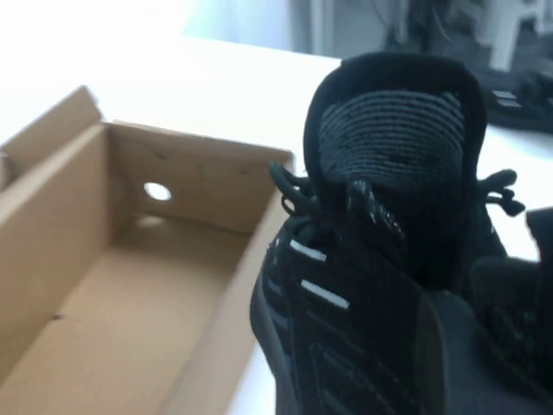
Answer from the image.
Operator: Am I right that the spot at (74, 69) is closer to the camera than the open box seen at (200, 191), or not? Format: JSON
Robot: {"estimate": false}
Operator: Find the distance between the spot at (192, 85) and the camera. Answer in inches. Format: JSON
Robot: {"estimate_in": 33.2}
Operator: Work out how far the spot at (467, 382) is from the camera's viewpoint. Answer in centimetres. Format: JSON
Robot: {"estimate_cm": 7.2}
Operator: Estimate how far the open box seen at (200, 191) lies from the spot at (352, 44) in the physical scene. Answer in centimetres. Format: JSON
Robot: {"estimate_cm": 139.3}
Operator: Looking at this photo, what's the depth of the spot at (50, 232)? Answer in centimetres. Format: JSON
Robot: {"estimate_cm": 50.1}
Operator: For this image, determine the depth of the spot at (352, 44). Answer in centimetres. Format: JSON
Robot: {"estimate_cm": 179.5}
